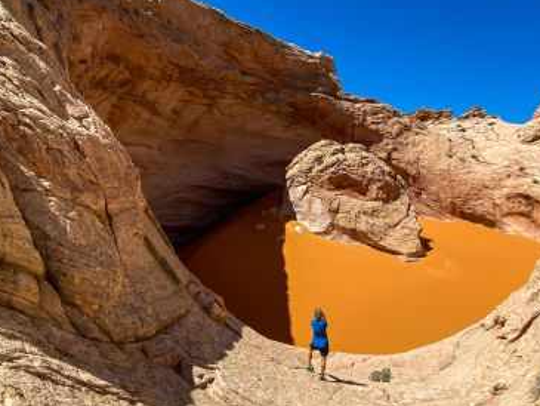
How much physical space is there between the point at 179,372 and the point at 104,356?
1.24 m

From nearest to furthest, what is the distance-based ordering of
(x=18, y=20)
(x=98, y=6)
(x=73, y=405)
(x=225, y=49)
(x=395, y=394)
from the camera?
(x=73, y=405) < (x=395, y=394) < (x=18, y=20) < (x=98, y=6) < (x=225, y=49)

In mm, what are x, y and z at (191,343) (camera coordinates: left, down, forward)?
(1219, 2206, 6821)

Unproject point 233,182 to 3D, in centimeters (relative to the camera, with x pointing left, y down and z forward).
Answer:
(151, -86, 1801)

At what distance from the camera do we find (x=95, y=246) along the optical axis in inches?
240

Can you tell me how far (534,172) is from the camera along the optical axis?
46.4 feet

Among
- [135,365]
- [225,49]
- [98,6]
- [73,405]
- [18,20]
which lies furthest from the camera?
[225,49]

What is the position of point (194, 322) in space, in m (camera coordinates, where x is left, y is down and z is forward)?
(1.28, 2.04, 7.41)

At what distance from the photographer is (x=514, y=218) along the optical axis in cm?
1466

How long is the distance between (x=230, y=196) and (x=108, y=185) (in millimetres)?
11428

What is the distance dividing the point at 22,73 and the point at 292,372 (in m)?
6.48

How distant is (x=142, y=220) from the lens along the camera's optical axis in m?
7.97

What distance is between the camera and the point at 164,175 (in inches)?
634

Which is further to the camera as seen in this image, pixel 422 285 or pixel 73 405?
pixel 422 285

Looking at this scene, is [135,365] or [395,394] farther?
[395,394]

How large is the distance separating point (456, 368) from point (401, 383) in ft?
3.19

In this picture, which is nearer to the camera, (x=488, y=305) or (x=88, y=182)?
(x=88, y=182)

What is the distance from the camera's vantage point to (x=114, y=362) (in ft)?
17.7

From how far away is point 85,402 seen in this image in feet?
14.3

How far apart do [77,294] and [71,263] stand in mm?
402

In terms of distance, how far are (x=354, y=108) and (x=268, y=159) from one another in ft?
13.0

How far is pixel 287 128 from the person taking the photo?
52.3 ft

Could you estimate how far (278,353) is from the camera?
799cm
